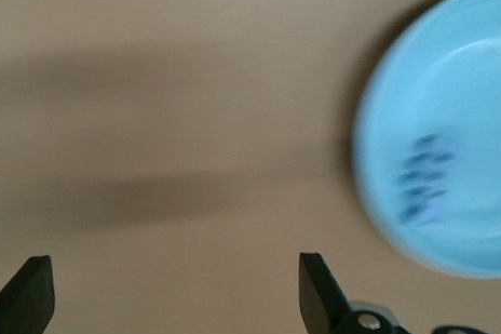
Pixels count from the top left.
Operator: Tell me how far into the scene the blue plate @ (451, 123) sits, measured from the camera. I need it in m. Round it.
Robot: 0.28
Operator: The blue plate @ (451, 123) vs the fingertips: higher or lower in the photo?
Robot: higher
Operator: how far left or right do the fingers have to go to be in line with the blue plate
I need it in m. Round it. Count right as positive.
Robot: 0.18
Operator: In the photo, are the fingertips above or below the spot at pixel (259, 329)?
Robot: above
